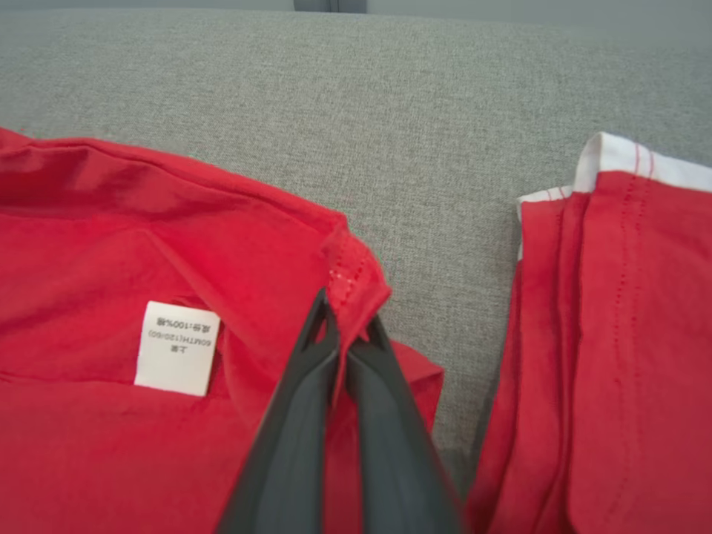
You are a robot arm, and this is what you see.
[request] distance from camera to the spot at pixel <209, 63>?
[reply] ~213 millimetres
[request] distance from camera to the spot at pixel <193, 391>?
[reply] ~119 millimetres
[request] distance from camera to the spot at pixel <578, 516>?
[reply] ~85 millimetres
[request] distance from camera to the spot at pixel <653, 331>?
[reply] ~105 millimetres
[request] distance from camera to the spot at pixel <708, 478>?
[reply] ~88 millimetres
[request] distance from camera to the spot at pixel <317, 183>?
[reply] ~168 millimetres
